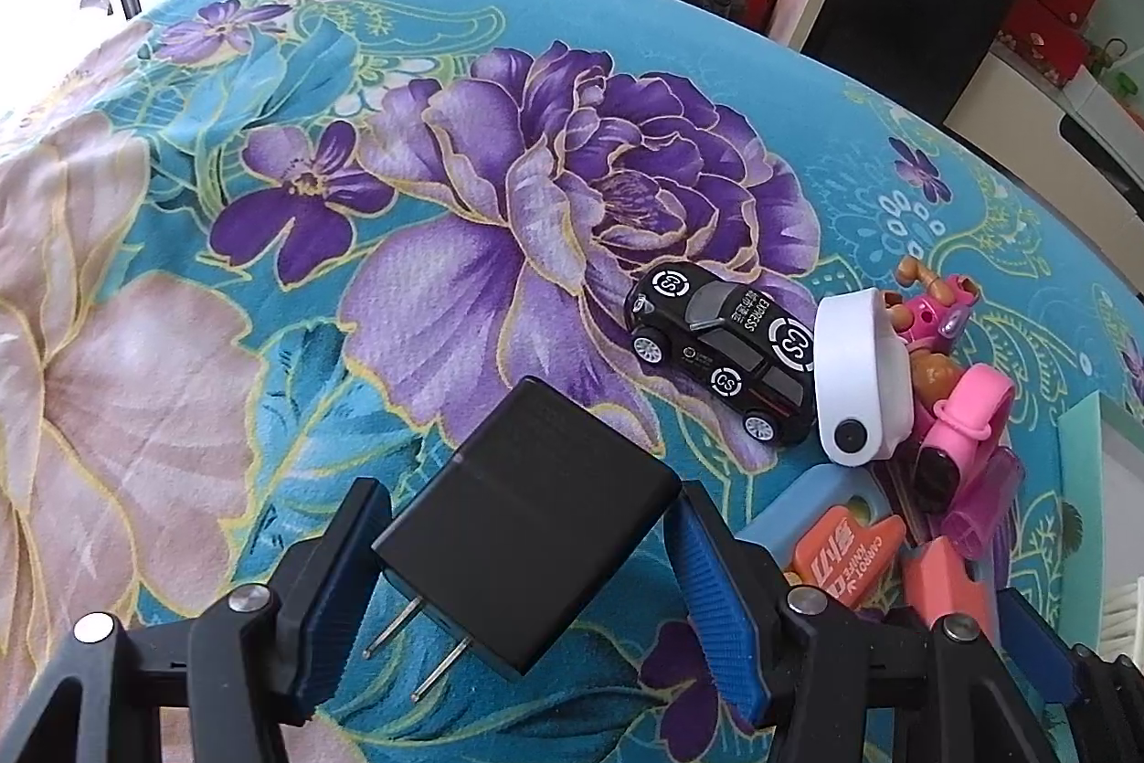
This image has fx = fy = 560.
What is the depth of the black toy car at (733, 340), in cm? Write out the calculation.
True span ~ 3.4 cm
Endpoints: (702, 387), (765, 293)
Apparent span = sqrt((765 - 702)**2 + (387 - 293)**2) = 113 px
Distance = focal length * true span / apparent span = 560 * 3.4 / 113 = 16.8 cm
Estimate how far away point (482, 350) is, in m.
0.168
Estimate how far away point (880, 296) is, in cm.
15.2
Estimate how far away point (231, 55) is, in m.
0.229
